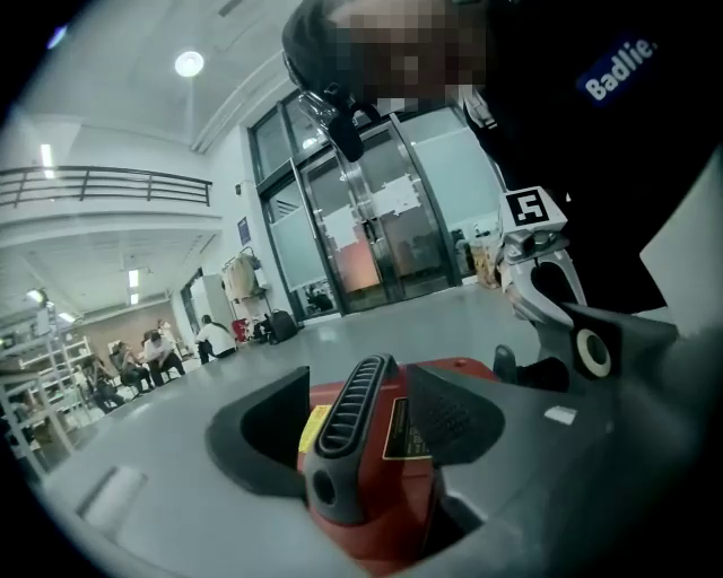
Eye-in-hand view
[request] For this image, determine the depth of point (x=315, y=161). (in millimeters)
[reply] 2318 mm
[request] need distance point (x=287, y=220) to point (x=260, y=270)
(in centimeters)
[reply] 102.2 cm
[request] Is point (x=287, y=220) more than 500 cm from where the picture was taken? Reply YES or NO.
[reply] NO
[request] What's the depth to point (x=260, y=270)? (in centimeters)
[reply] 230.4 cm
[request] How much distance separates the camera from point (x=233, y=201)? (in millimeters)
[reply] 2691 mm
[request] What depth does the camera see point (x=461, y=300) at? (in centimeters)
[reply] 153.4 cm
